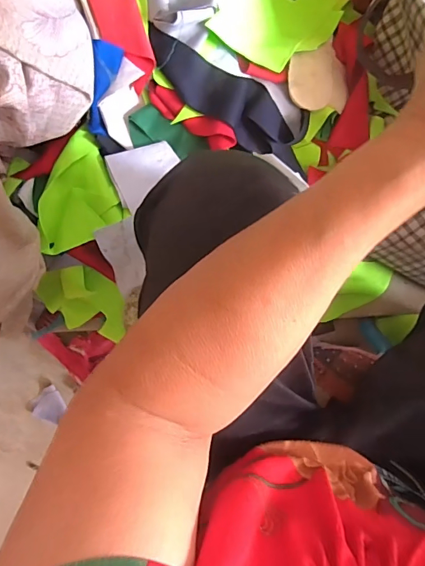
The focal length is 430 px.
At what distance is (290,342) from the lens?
0.714 feet

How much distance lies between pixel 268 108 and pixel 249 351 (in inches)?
17.55

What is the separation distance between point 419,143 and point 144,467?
0.19m

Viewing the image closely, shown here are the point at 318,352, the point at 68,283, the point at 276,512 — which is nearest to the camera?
the point at 276,512

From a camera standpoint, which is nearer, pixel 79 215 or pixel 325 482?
pixel 325 482

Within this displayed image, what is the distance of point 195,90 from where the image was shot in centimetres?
53.5

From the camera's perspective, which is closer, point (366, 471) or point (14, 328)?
point (366, 471)

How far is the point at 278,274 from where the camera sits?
199mm

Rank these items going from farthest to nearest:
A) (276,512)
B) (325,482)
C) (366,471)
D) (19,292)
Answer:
1. (19,292)
2. (366,471)
3. (325,482)
4. (276,512)

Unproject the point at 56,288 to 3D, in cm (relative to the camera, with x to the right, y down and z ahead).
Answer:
(-22.5, 0.6, 61.7)

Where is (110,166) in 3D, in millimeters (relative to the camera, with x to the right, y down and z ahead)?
(-134, -155, 551)

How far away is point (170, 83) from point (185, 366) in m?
0.43

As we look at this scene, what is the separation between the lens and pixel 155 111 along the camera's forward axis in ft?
1.83

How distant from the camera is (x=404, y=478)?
38.9cm

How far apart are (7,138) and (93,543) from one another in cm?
43.0

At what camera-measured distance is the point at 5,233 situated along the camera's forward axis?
454 millimetres

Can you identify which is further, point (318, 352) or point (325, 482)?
point (318, 352)

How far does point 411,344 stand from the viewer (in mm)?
424

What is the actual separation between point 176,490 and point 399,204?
168mm

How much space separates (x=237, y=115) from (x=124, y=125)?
15.2 centimetres

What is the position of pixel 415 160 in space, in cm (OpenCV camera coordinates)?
(8.4, -5.1, 17.2)

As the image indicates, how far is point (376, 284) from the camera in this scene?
67.7cm

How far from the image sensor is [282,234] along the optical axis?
198 millimetres
